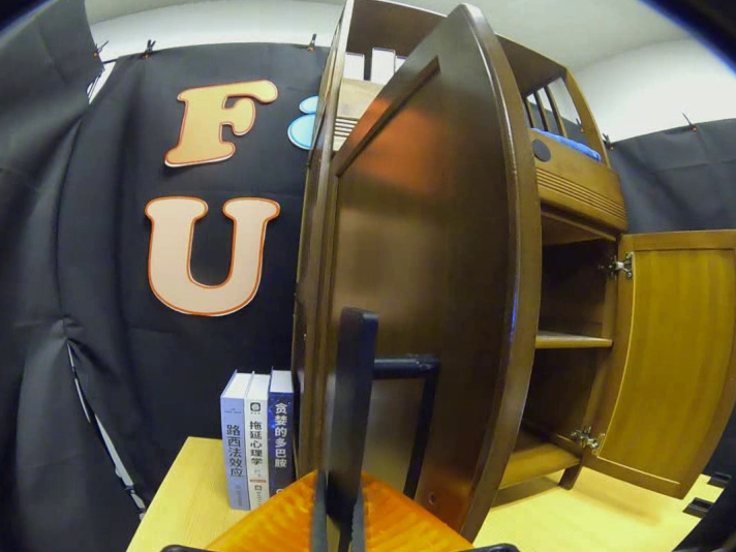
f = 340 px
### Which one is more in the foreground, the surface at (348,127) or the surface at (189,457)? Reply in plain English.
It's the surface at (348,127).

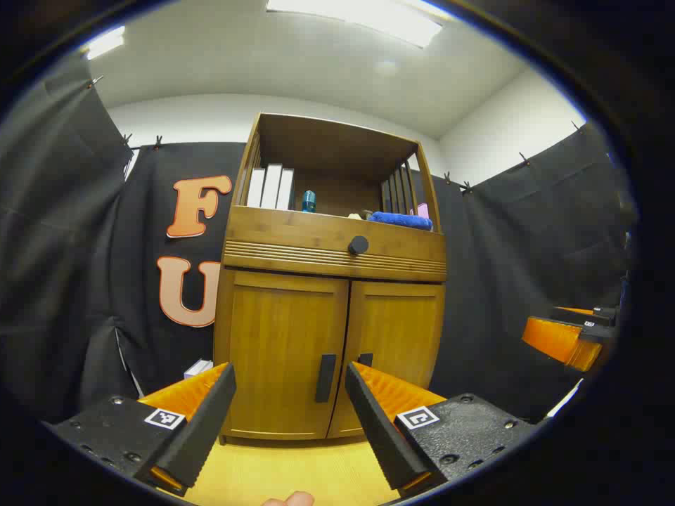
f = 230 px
### Which one is more in the foreground, the surface at (380,187) or the surface at (230,120)? Reply in plain English.
It's the surface at (380,187).

